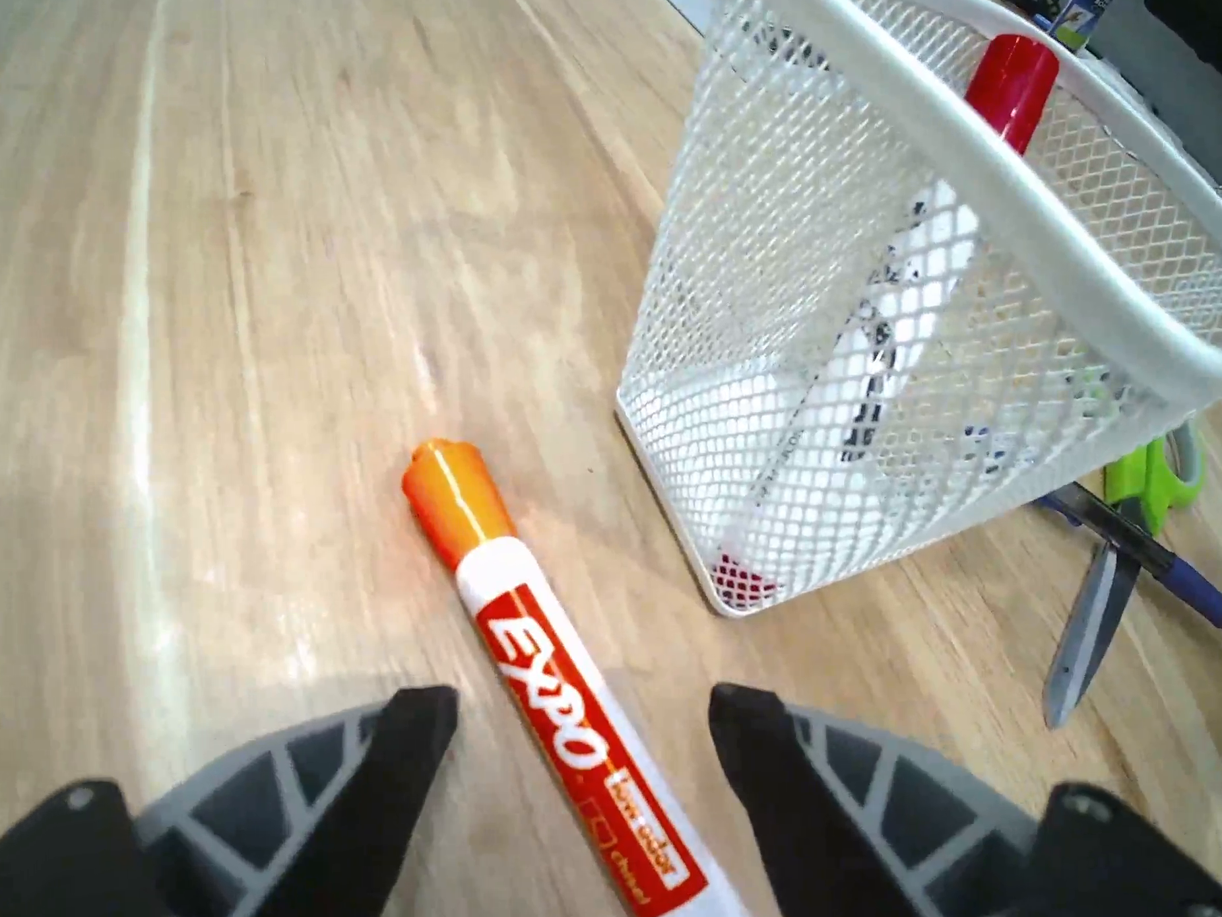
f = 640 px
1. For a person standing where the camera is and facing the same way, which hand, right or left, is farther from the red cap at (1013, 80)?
left
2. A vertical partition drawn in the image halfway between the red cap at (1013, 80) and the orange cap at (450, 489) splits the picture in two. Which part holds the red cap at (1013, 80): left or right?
right
